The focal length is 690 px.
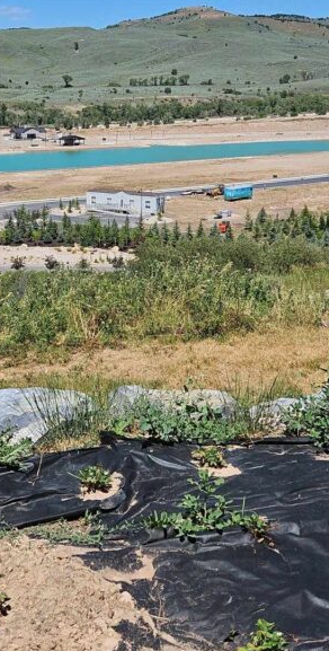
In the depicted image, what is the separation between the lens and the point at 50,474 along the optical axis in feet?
15.5

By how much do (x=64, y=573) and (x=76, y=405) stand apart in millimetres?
2275

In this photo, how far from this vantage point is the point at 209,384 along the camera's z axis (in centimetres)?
696

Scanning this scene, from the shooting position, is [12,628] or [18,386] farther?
[18,386]

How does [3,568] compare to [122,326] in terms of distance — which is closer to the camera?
[3,568]

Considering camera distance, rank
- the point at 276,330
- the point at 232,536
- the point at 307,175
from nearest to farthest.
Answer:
1. the point at 232,536
2. the point at 276,330
3. the point at 307,175

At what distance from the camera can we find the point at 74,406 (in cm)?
572

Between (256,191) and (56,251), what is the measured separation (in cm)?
1836

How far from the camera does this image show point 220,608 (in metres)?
3.41

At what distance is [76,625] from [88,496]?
124cm

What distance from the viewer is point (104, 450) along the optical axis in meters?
4.94

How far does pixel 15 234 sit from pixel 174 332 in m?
26.4

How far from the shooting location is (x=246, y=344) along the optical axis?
8318 mm

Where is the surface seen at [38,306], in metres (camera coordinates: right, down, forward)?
(-1.73, -0.27, 9.53)

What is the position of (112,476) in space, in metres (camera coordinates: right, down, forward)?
(-0.35, 0.97, 4.66)

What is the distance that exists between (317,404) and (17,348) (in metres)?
4.08

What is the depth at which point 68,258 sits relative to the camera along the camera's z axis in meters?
30.2

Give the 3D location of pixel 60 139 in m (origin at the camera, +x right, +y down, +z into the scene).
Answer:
(-11.09, -19.80, 71.93)

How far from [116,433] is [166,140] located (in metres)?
71.8

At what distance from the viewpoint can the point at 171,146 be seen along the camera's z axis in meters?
70.4

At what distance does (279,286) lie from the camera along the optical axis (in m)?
11.3

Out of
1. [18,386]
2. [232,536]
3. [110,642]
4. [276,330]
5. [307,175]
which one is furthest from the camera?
[307,175]
